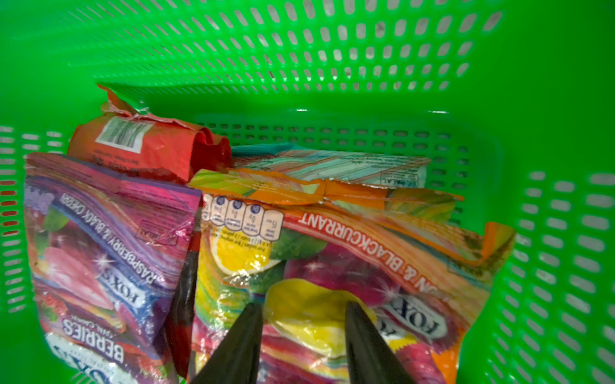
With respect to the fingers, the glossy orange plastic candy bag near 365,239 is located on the right.
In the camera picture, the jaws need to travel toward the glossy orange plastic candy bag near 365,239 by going up.
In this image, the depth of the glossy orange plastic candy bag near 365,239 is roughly 0.082m.
